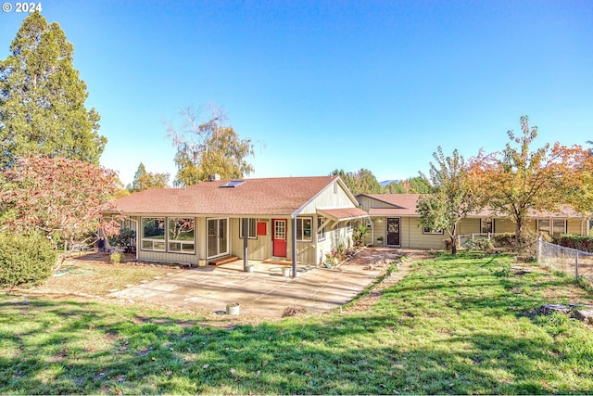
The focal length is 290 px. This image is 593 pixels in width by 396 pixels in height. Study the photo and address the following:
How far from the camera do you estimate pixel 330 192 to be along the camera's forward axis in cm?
1609

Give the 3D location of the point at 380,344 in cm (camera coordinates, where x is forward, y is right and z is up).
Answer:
(485, 141, -246)

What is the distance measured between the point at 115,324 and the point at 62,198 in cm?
720

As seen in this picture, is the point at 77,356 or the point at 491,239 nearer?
the point at 77,356

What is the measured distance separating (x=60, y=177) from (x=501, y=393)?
44.2 feet

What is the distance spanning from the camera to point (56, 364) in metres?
4.15

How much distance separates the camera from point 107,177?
11.4m

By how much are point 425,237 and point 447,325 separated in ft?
52.7

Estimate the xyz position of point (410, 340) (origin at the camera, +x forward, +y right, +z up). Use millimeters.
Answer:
(4984, 1973, -2460)

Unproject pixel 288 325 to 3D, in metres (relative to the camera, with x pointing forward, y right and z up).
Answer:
(5.98, -0.16, -2.64)

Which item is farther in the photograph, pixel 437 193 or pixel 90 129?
pixel 90 129

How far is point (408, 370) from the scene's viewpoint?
3.95 metres

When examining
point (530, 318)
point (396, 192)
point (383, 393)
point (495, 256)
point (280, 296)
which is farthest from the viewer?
point (396, 192)

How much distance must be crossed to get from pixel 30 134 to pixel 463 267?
73.3 ft

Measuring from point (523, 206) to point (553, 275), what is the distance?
22.4ft

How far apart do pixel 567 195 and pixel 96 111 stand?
27.1m

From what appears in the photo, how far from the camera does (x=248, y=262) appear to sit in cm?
1435

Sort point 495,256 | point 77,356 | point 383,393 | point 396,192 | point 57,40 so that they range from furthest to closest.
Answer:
point 396,192 → point 57,40 → point 495,256 → point 77,356 → point 383,393

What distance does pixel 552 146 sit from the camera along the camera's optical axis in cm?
1419

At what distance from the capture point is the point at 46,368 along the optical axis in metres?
4.01

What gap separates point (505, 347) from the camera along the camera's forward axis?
457cm

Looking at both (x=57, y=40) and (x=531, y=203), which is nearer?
(x=531, y=203)

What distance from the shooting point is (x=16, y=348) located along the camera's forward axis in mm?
4566
